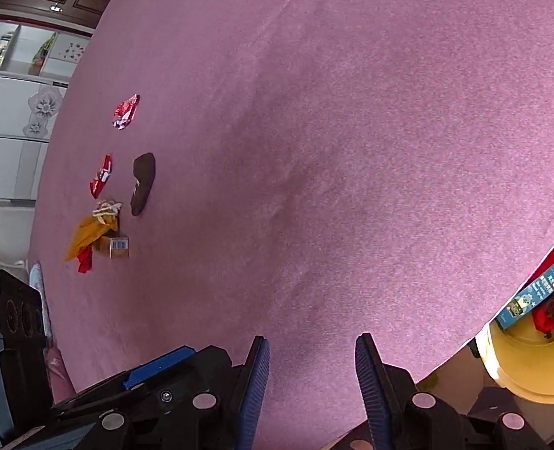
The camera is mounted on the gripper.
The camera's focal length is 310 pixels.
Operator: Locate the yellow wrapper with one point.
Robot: (86, 233)
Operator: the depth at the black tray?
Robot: can't see any black tray
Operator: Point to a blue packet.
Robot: (532, 296)
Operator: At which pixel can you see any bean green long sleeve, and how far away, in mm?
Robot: no bean green long sleeve in this image
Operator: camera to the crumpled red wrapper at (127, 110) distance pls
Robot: 505 millimetres
